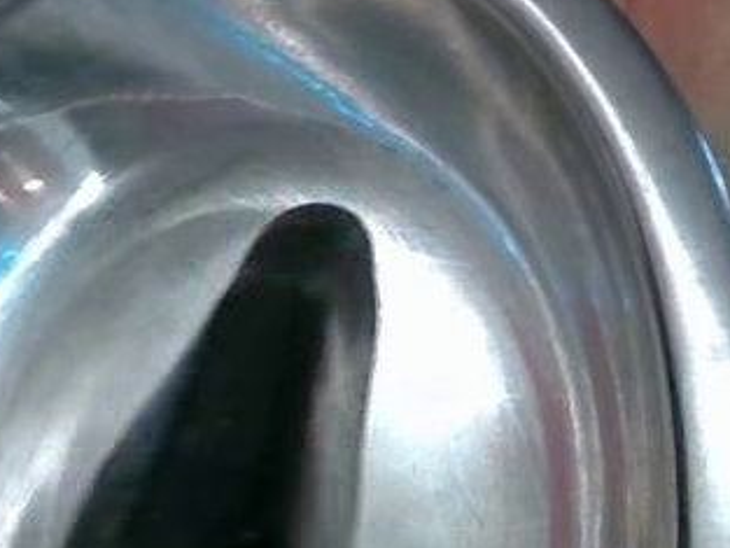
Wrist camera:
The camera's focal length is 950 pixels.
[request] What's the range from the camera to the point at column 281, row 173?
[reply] 156 millimetres
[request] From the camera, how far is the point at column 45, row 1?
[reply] 151 millimetres
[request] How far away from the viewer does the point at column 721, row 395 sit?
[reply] 72 millimetres
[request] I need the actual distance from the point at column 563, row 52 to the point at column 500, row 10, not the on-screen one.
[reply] 11 millimetres
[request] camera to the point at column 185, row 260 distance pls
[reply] 166 millimetres
